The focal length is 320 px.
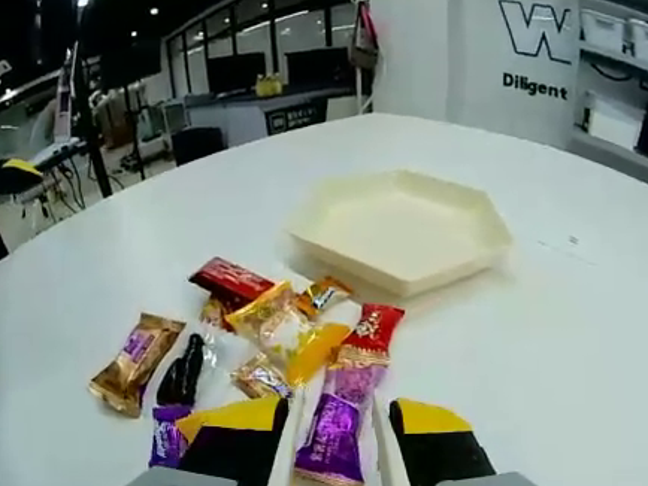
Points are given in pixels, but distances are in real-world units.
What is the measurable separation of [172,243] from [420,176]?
1.020 ft

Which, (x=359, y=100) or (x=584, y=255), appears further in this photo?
(x=359, y=100)

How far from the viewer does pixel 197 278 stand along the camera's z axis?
0.229 metres

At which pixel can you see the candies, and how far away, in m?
(263, 333), 0.195 m

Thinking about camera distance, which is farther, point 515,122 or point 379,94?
point 379,94

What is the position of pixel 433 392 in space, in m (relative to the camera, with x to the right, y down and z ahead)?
(0.066, 0.089, 0.166)

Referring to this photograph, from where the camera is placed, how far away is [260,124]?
6.987ft

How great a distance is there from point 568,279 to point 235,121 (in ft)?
8.123

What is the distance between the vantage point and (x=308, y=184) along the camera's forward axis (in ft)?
1.530

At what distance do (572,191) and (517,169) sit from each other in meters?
0.122

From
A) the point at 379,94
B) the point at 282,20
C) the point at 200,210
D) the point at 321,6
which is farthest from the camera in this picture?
the point at 282,20

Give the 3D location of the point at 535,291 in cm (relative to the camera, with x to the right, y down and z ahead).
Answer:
(18.5, 4.0, 23.0)

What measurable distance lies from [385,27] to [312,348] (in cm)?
273.1

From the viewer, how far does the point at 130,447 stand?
0.440ft

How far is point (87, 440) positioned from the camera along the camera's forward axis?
0.132m

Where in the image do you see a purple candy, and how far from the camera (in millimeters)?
(332, 440), 131 millimeters

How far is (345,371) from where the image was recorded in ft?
0.564

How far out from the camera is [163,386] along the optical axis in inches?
6.51

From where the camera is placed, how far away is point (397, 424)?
82 mm

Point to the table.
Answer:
[636, 363]

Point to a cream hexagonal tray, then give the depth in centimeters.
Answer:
[427, 276], 21.5 centimeters
